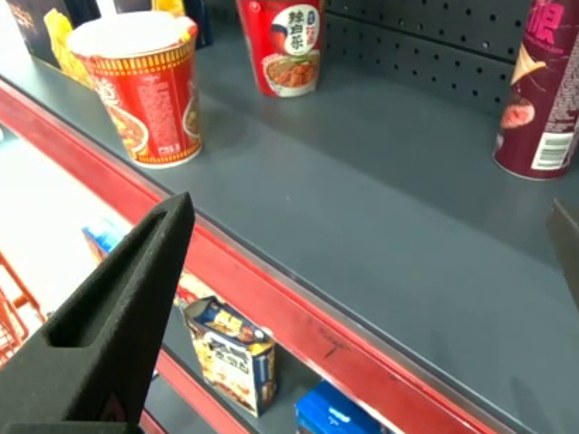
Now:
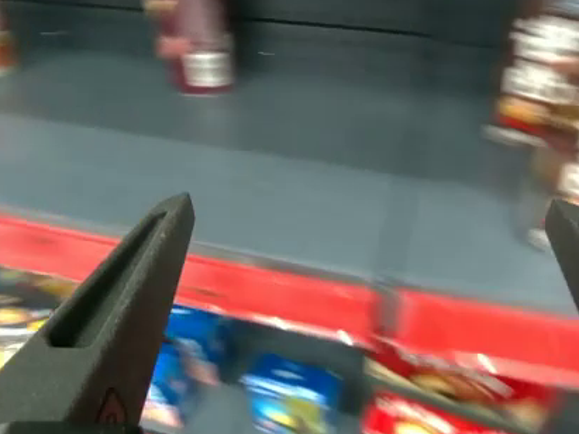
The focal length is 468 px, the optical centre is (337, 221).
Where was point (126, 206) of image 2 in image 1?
[439, 305]
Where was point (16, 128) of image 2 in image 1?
[321, 160]
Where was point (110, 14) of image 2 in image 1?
[425, 47]
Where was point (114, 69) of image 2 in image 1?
[418, 109]
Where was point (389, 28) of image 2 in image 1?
out of view
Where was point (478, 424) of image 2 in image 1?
out of view
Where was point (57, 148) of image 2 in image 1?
[361, 197]
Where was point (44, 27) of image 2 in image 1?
[352, 45]
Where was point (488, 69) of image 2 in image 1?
out of view
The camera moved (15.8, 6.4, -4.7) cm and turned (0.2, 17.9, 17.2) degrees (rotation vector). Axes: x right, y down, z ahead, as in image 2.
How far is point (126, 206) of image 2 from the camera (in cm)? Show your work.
Match in image 1: (439, 305)
Lens distortion: small
With the camera's turn undone = (439, 305) rotated by (-0.2, -17.9, -17.2) degrees = (313, 293)
Disparity in x = 313 - 126 = 187 px
Pixels from centre = 313 - 337 = -24 px
Depth = (focal length * move right - pixels from centre * move ahead) / disparity = (468 * 15.8 - (-24) * (-4.7)) / 187 = (7394.4 - 112.8) / 187 = 7281.6 / 187 = 38.9 cm
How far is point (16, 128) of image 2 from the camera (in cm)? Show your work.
Match in image 1: (321, 160)
Lens distortion: small
With the camera's turn undone = (321, 160) rotated by (-0.2, -17.9, -17.2) degrees = (151, 188)
Disparity in x = 151 - 16 = 135 px
Pixels from centre = 151 - 337 = -186 px
Depth = (focal length * move right - pixels from centre * move ahead) / disparity = (468 * 15.8 - (-186) * (-4.7)) / 135 = (7394.4 - 874.2) / 135 = 6520.2 / 135 = 48.3 cm
